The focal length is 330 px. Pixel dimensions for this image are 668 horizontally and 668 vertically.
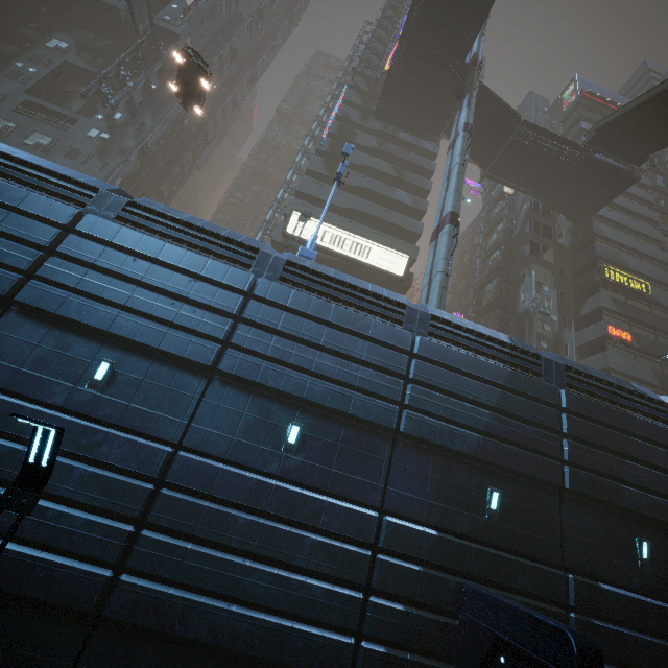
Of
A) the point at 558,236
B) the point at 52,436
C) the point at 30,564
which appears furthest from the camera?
the point at 558,236

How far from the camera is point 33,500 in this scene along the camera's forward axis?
4203 millimetres

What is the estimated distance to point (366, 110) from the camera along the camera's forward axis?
36312 mm

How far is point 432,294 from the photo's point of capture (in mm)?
17125

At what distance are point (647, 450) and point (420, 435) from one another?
915 cm

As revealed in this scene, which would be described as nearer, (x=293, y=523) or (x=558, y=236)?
(x=293, y=523)

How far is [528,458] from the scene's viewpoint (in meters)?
11.2

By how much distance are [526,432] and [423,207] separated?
25746 millimetres

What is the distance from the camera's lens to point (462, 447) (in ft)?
35.4

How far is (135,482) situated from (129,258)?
679 centimetres

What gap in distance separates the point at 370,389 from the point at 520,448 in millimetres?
5679

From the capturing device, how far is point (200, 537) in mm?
8273

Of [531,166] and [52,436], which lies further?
[531,166]

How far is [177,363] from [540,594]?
12.4 meters

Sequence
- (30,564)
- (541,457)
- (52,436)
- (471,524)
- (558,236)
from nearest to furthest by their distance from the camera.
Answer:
(52,436) < (30,564) < (471,524) < (541,457) < (558,236)

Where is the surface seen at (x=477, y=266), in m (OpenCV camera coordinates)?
(16.49, -7.73, 38.38)

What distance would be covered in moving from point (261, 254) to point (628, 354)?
1262 inches

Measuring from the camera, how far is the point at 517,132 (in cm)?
2905

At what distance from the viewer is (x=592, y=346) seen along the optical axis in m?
29.3

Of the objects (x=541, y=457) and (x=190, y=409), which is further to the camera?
(x=541, y=457)

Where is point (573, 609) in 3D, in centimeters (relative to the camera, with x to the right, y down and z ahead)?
(703, 807, 980)

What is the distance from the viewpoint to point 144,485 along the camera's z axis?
27.7ft

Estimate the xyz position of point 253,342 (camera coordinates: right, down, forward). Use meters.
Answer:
(-2.56, 0.28, 10.57)
